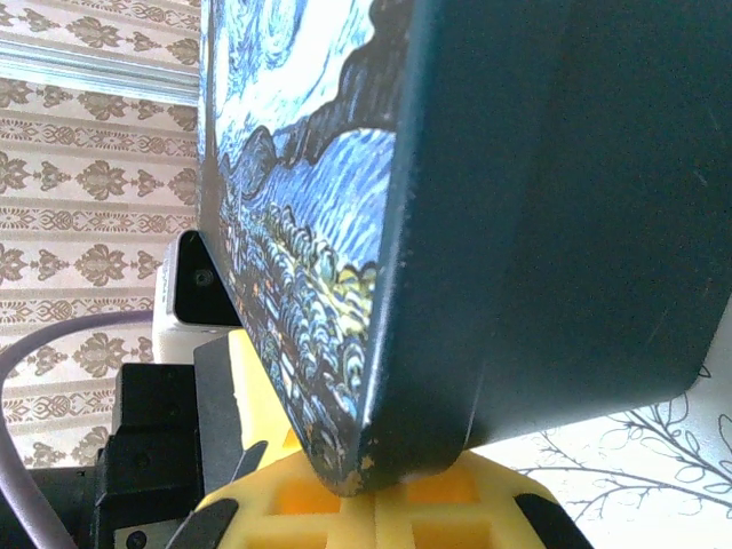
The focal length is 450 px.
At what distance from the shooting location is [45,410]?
0.644 meters

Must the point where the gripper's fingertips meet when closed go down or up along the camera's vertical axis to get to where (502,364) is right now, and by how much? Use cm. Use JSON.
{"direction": "up", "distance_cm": 2.4}

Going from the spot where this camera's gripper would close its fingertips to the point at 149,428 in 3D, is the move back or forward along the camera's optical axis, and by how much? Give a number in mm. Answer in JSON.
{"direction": "forward", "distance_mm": 58}

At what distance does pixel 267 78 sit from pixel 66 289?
74.9cm

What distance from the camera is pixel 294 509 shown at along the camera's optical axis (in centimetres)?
7.0

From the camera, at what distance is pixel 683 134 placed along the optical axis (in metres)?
0.060

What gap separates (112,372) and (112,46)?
51.8 cm

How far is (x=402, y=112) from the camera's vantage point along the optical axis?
0.043 m

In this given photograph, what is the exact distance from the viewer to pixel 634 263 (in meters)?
0.065

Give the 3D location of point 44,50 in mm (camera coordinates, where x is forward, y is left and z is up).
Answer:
(691, 509, 349)

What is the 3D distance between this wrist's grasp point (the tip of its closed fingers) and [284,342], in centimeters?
3.2

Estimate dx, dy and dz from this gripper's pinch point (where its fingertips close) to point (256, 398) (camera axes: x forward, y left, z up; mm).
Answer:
(24, 31, 3)

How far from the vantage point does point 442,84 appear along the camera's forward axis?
41 mm

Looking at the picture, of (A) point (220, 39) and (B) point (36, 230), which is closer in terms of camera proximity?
(A) point (220, 39)

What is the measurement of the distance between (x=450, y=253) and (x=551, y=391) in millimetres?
33

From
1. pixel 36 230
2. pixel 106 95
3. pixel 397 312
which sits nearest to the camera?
pixel 397 312

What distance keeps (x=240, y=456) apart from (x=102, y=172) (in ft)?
2.527

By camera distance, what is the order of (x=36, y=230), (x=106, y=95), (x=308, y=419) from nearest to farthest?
1. (x=308, y=419)
2. (x=36, y=230)
3. (x=106, y=95)

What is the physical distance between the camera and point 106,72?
73.7 centimetres

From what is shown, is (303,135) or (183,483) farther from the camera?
(183,483)

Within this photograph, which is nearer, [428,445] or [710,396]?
[428,445]

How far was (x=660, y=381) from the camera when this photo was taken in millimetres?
81

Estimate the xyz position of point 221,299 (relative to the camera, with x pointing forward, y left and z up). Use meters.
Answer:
(0.193, 0.064, -0.011)

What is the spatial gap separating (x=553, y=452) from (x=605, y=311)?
68 mm

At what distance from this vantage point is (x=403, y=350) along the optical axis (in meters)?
0.049

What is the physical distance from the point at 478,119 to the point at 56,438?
2.637 feet

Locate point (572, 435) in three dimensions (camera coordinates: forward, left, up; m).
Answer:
(0.112, -0.051, -0.041)
